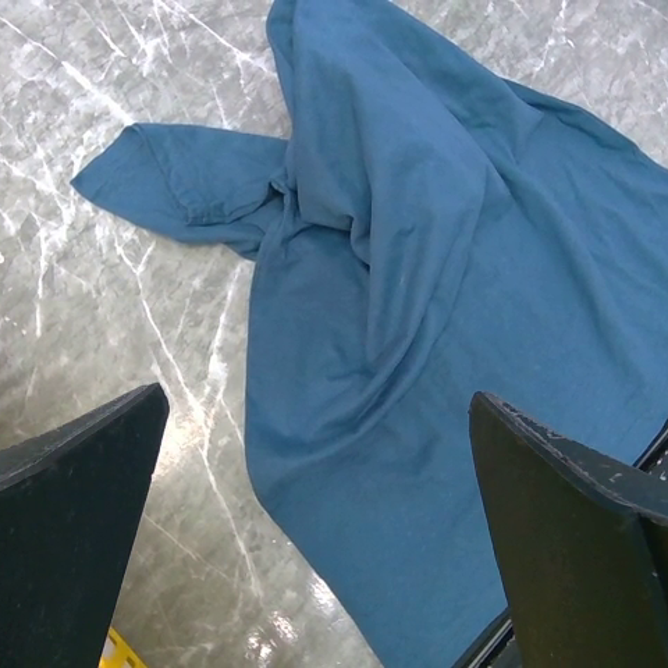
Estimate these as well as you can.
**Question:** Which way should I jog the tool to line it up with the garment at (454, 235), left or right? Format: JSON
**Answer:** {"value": "right"}

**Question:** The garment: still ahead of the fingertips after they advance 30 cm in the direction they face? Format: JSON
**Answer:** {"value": false}

